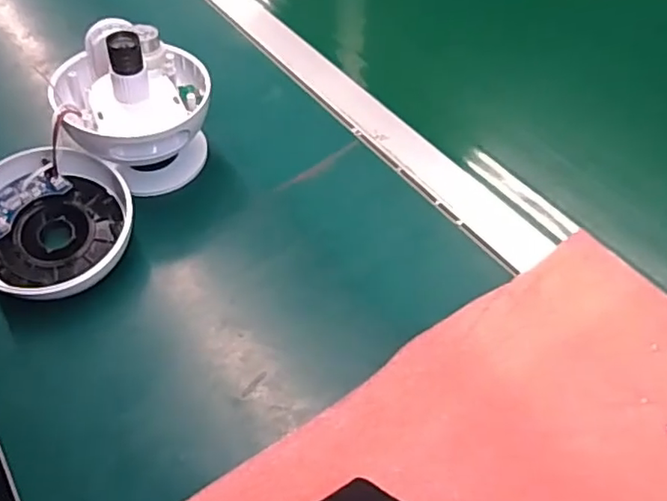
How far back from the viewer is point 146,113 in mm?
435

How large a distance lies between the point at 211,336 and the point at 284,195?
0.144 meters

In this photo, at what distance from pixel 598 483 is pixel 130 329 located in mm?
302

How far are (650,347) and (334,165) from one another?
268mm

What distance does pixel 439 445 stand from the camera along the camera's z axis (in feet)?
1.128

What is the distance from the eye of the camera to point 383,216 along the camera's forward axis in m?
0.469

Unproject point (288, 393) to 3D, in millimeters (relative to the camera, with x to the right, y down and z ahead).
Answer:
(-30, 93, 380)

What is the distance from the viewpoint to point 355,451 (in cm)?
34.0

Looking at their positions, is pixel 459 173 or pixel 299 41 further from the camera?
pixel 299 41

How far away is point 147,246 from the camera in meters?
0.436

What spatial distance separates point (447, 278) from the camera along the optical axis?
1.400ft

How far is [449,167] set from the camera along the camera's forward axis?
0.497 m

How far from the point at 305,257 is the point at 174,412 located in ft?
0.499

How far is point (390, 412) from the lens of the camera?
13.96 inches

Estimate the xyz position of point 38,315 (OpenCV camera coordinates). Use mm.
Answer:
(-207, 46, 400)

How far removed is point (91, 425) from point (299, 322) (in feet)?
0.490

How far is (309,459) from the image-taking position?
33.8 cm

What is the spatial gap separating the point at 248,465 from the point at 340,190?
0.776 ft

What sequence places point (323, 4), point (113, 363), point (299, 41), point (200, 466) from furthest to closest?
point (323, 4) > point (299, 41) > point (113, 363) > point (200, 466)

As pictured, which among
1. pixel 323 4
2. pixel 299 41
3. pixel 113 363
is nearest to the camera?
pixel 113 363

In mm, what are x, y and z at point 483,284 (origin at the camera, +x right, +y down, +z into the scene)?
(105, 24, 419)

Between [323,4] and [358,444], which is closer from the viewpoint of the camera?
[358,444]

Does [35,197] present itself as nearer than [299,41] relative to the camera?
Yes
